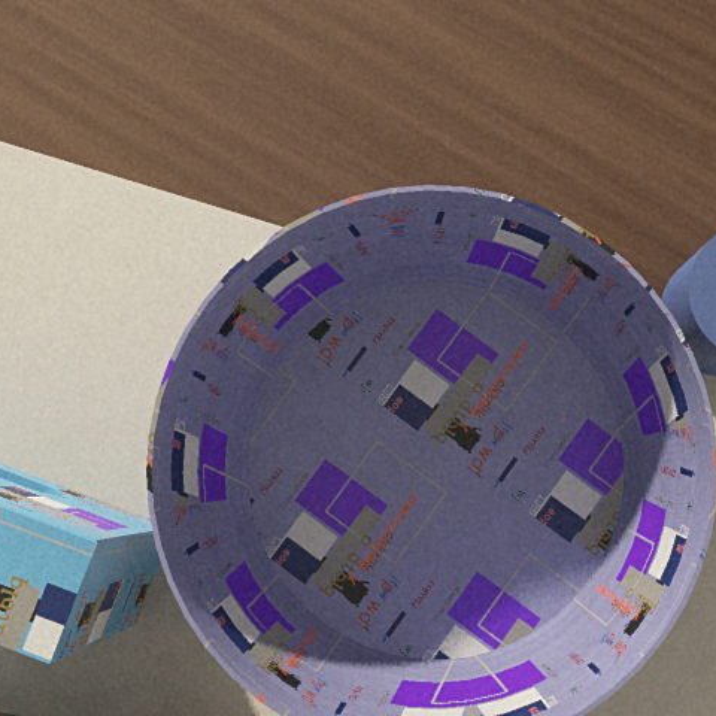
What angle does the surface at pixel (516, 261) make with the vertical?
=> 16 deg
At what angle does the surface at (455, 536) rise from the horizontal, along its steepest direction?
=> 0 deg
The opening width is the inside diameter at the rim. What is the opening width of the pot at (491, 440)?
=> 13.0 centimeters
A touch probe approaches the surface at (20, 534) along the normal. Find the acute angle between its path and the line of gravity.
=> 0 deg
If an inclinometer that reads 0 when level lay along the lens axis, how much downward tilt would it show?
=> 83 deg
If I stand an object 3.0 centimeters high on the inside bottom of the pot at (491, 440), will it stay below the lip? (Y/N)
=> Y
